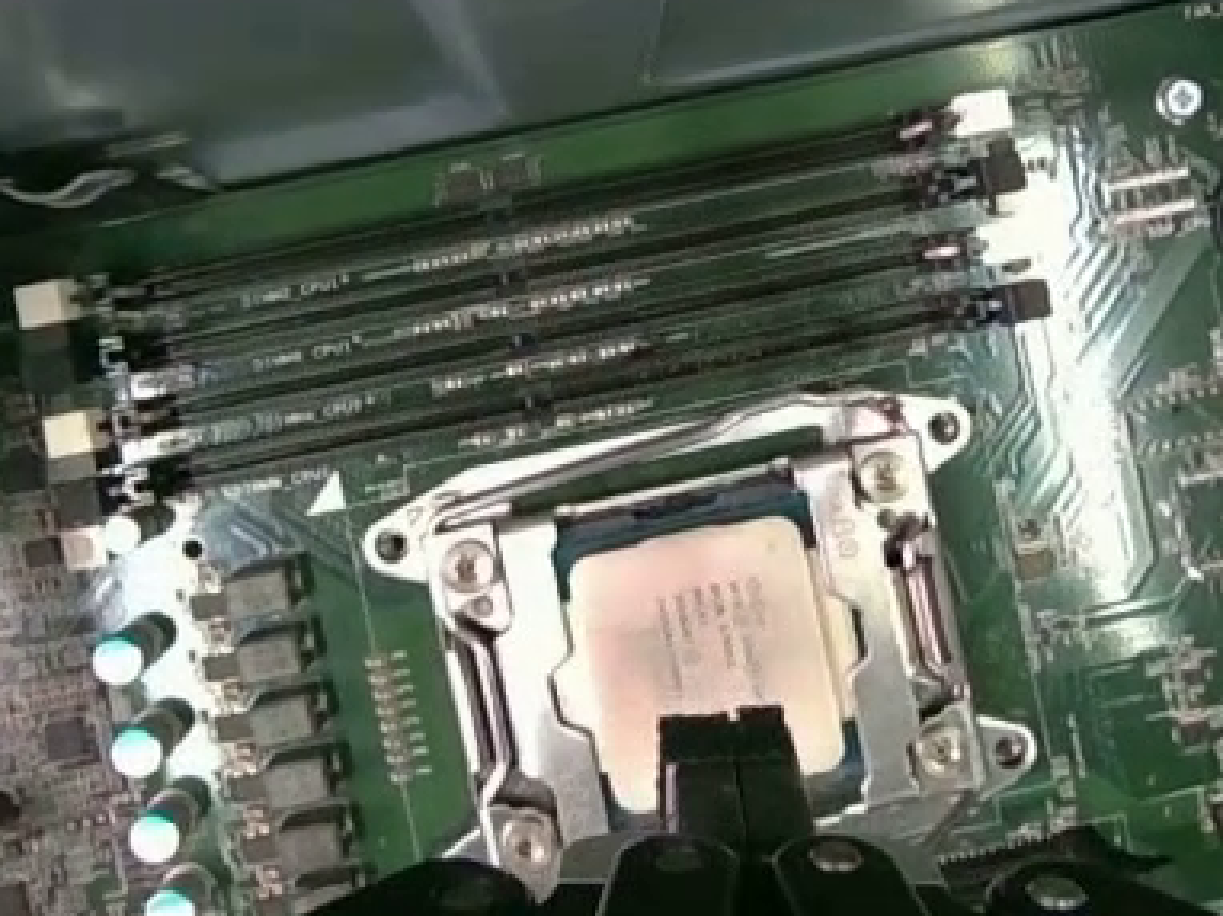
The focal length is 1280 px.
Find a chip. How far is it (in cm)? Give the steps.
Position in the image: (712, 619)
Edges: (560, 694), (851, 630)
Span in pixels = sqrt((851 - 560)^2 + (694 - 630)^2) = 298 px
Actual span: about 4.8 cm
Distance from the camera = focal length * actual span / span in pixels = 1280 * 4.8 / 298 = 20.6 cm
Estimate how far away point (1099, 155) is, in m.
0.218
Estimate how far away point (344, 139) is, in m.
0.195
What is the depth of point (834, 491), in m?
0.207
